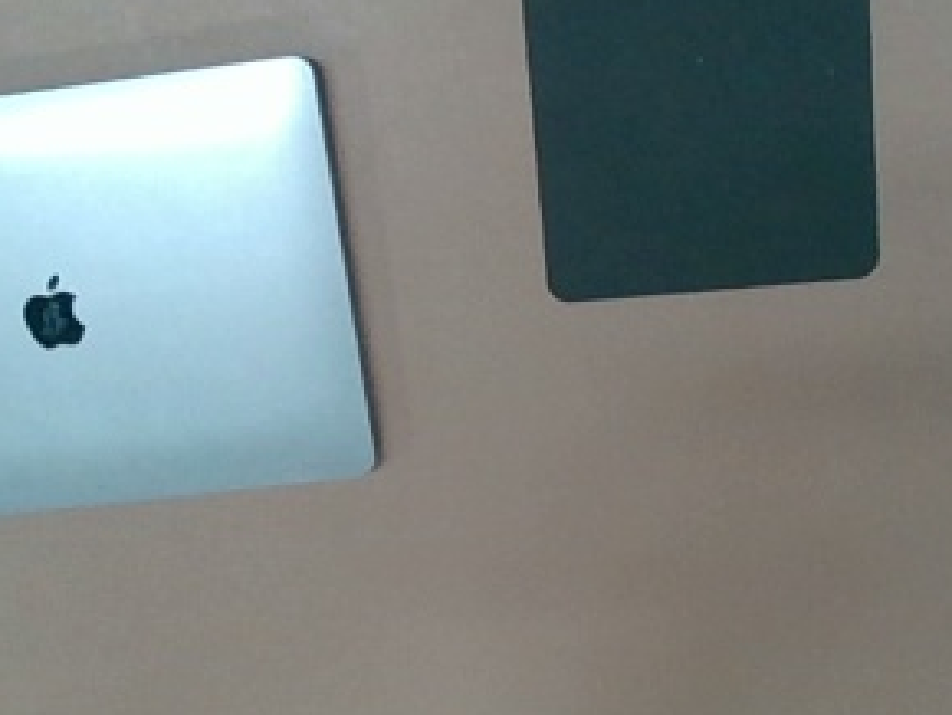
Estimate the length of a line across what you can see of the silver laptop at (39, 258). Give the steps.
Actual span ≈ 20.9 cm
Edges: (17, 97), (74, 503)
Span in pixels = √((74 − 17)² + (503 − 97)²) = 410 px
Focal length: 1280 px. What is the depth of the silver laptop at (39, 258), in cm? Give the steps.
Depth = focal length × actual span ÷ span in pixels = 1280 × 20.9 ÷ 410 = 65.2 cm
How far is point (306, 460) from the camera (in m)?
0.655
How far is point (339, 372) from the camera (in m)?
0.642
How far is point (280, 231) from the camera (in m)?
0.626
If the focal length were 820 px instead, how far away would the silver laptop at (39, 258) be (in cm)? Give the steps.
Depth = focal length × actual span ÷ span in pixels = 820 × 20.9 ÷ 410 = 41.8 cm
